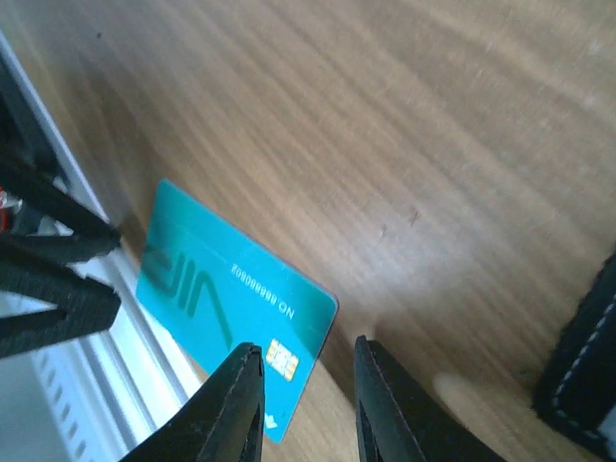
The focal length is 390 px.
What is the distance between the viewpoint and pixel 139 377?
167 mm

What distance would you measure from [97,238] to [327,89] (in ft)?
0.391

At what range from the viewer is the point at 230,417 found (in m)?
0.069

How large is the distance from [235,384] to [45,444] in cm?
24.0

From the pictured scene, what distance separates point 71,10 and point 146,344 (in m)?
0.156

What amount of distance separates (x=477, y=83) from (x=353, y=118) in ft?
0.096

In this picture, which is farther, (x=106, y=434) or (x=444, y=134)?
(x=106, y=434)

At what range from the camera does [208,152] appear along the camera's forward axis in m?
0.129

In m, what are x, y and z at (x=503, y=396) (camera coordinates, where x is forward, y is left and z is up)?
(0.081, -0.041, -0.035)

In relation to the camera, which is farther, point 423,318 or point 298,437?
point 298,437

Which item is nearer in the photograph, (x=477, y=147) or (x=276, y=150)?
(x=477, y=147)

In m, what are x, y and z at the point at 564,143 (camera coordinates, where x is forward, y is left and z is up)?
(0.071, -0.047, 0.016)

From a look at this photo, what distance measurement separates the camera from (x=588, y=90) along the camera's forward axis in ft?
0.224

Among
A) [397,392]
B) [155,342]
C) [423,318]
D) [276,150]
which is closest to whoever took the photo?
[397,392]

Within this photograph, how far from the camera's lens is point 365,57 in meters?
0.093

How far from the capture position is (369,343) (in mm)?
91

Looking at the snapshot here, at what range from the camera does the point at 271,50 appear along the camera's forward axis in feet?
0.361

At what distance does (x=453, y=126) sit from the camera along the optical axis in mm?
83

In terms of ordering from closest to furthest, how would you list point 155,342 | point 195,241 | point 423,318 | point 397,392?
point 397,392, point 423,318, point 195,241, point 155,342

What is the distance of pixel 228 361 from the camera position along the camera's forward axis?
8.1 centimetres

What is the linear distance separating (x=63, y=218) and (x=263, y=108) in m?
0.098

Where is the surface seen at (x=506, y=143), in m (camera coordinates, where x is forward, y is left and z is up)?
(0.077, -0.039, 0.017)
